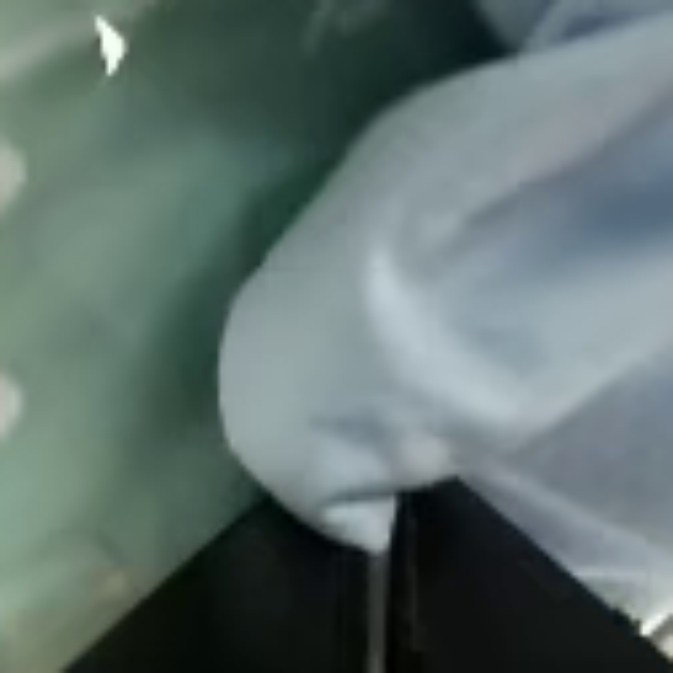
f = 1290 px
How far from point (98, 200) is point (205, 40), in inches? Number only. 0.8
Please report the distance between the lens and point (194, 18). Measure in inches. Number only. 4.9
How far does the camera sit from point (178, 98), in inches? Number only. 5.1
In this picture, how far from the camera is point (24, 40), in inches? Number only. 4.5
Give me the depth of point (50, 301). Measure in inches. Number only. 5.2
Give the depth of point (237, 104) relative to the camera. Measure in inches. Number only. 5.3
Tell me the distance between the camera and point (98, 200). Measure in inches. Number only. 5.1
